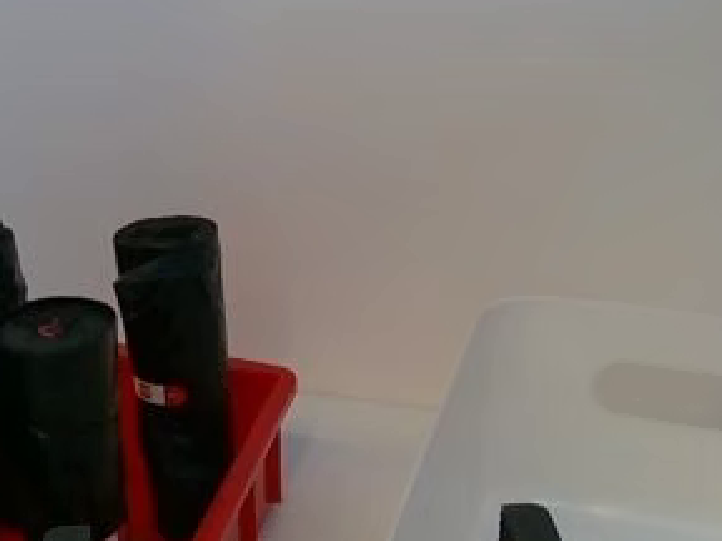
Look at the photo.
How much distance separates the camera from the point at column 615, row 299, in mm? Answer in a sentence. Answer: In this image, the depth of the point at column 615, row 299 is roughly 570 mm.
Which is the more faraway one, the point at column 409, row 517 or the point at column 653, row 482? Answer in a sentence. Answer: Of the point at column 409, row 517 and the point at column 653, row 482, the more distant from the viewpoint is the point at column 653, row 482.
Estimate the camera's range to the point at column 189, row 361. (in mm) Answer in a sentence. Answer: The point at column 189, row 361 sits 445 mm from the camera.
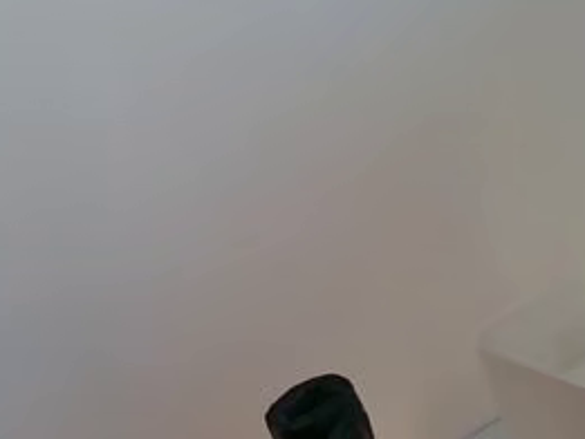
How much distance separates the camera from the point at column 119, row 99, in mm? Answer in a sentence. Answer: In this image, the depth of the point at column 119, row 99 is roughly 505 mm.
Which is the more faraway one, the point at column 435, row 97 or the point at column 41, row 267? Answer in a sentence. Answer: Of the point at column 435, row 97 and the point at column 41, row 267, the more distant from the viewpoint is the point at column 435, row 97.
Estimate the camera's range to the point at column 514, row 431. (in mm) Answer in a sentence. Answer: The point at column 514, row 431 sits 524 mm from the camera.
